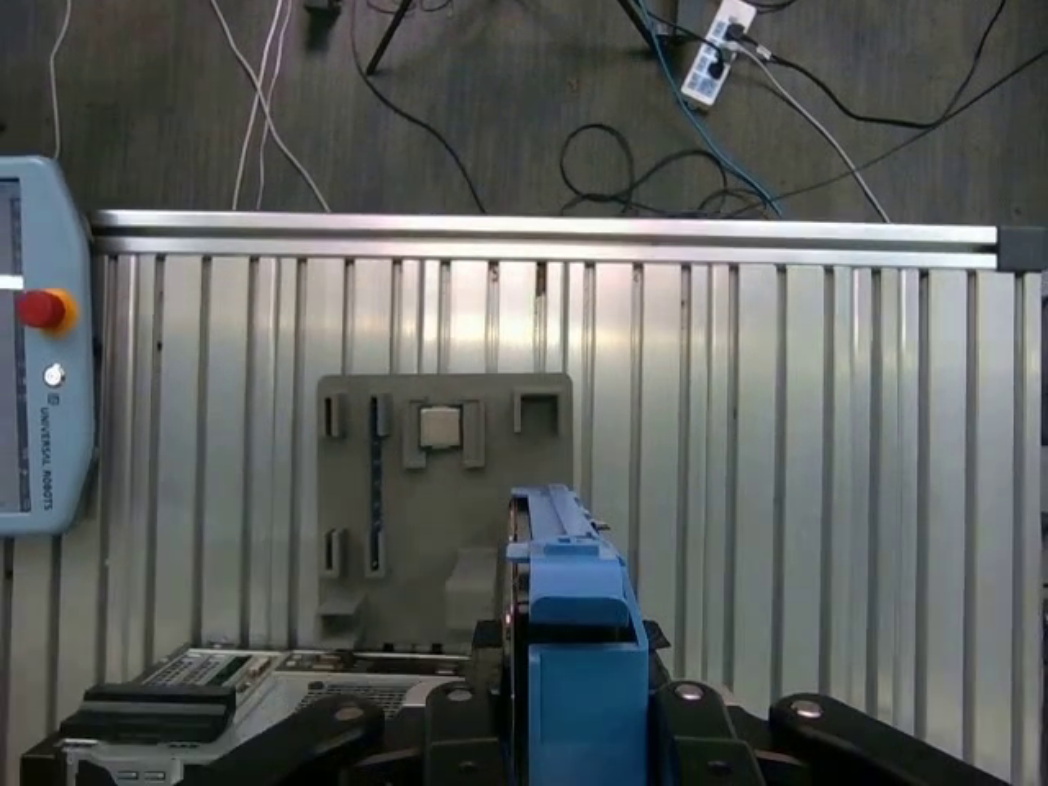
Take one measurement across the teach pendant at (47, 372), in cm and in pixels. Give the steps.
Real size ≈ 29.4 cm
Edge pixels: (47, 158), (47, 533)
Apparent size = 533 - 158 = 375 px
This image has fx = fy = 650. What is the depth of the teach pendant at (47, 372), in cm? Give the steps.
Distance from the camera = focal length × real size / apparent size = 650 × 29.4 / 375 = 51.0 cm
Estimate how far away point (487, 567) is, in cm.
47.4
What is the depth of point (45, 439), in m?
0.501
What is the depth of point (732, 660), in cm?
53.2
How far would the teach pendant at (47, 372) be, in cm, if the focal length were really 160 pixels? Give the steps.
Distance from the camera = focal length × real size / apparent size = 160 × 29.4 / 375 = 12.5 cm
